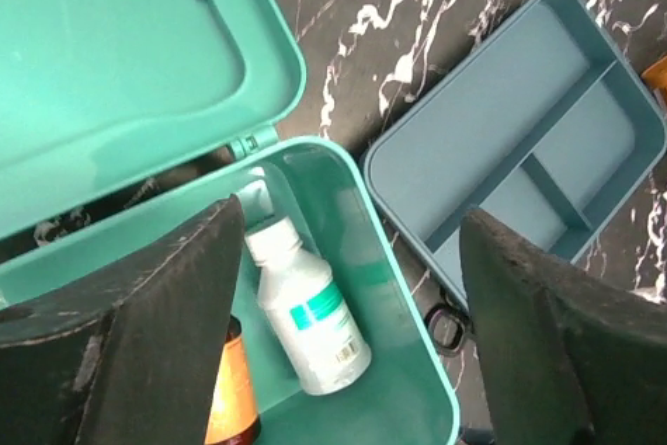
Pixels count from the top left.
### Tell me the sideways distance I'd have to cover to line up with the white bottle at pixel (301,299).
A) 0.03 meters to the left
B) 0.03 meters to the right
A)

### Tell me the sideways distance I'd have to cover to line up with the brown bottle at pixel (232,430).
A) 0.06 meters to the right
B) 0.06 meters to the left
B)

